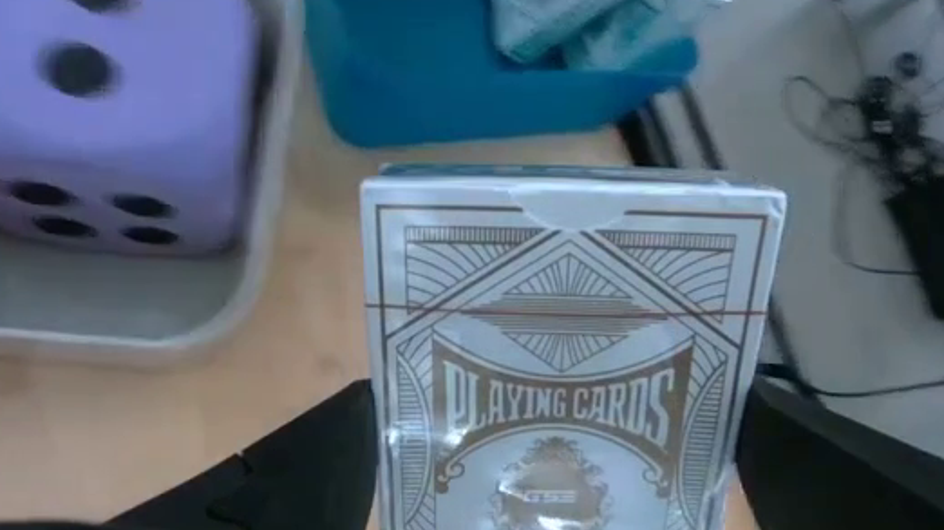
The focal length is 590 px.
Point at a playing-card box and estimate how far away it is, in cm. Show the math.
Position in the image: (568, 281)
Edge pixels: (375, 393), (744, 396)
Apparent size = √((744 − 375)² + (396 − 393)²) = 369 px
True size ≈ 6.2 cm
Distance from the camera = focal length × true size ÷ apparent size = 590 × 6.2 ÷ 369 = 9.9 cm
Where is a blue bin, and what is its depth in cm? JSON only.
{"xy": [418, 82], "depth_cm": 22.7}
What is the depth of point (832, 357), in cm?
168.1
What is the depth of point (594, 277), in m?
0.09
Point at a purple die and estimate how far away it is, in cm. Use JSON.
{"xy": [85, 71], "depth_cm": 15.7}
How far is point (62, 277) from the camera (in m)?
0.21
